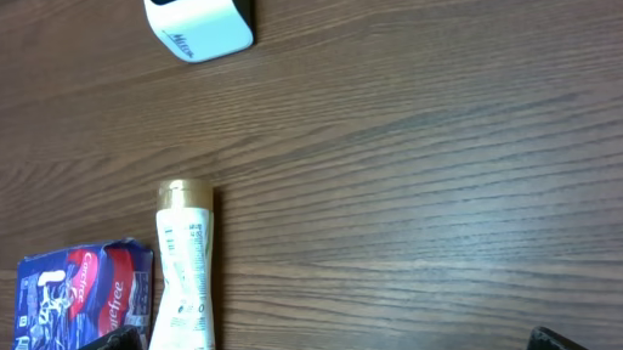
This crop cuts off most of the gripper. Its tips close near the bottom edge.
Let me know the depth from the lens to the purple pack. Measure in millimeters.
Roughly 328mm.
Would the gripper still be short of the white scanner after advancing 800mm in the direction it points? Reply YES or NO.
NO
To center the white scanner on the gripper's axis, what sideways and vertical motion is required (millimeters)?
It needs 122mm left and 78mm up.
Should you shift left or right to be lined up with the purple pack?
Left for the purple pack.
